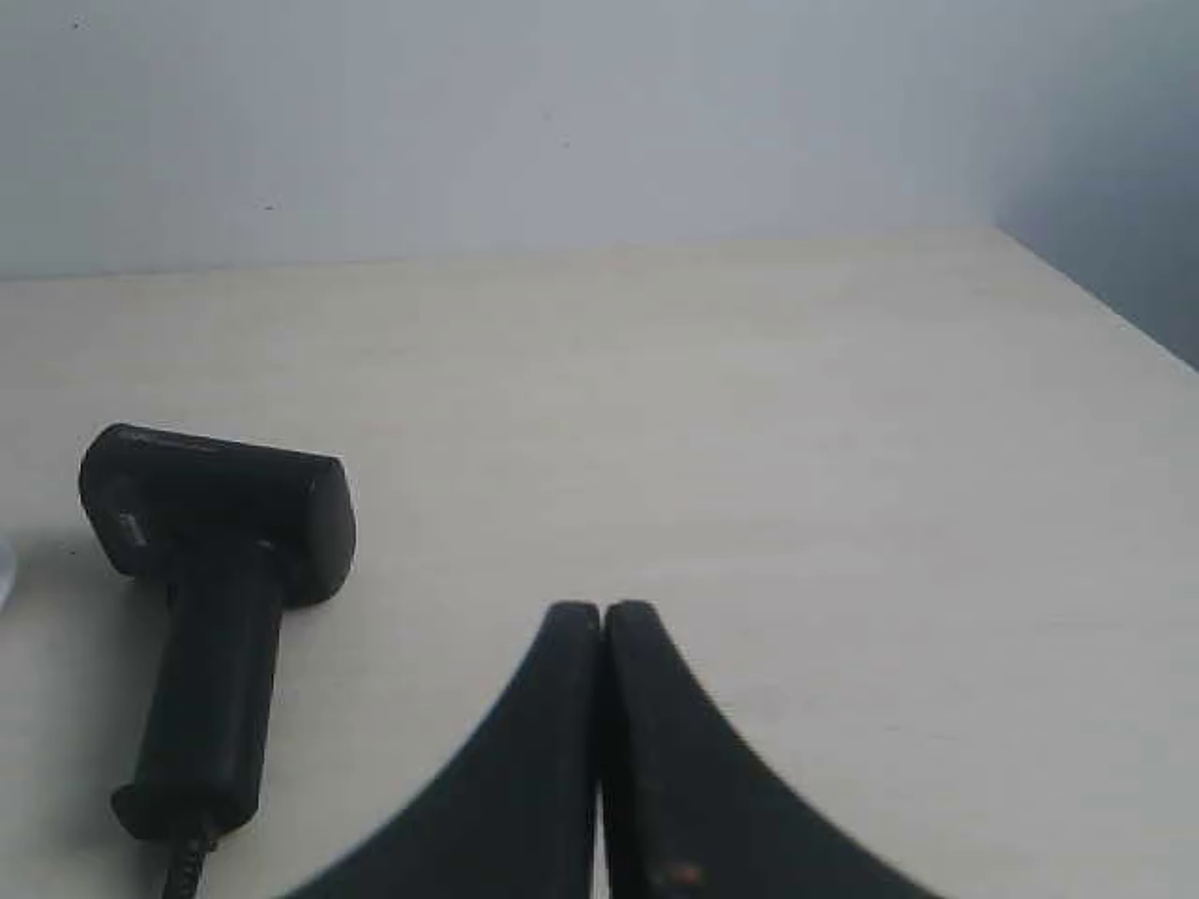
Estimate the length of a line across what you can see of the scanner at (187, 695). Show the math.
True size ≈ 14.3 cm
Edge pixels: (165, 844), (227, 440)
Apparent size = √((227 − 165)² + (844 − 440)²) = 409 px
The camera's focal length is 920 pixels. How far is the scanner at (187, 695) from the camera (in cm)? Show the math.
Distance = focal length × true size ÷ apparent size = 920 × 14.3 ÷ 409 = 32.2 cm
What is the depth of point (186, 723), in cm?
29.1
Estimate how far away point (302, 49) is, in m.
0.61
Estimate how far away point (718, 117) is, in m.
0.67
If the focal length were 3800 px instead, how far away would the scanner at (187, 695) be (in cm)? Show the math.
Distance = focal length × true size ÷ apparent size = 3800 × 14.3 ÷ 409 = 132.9 cm
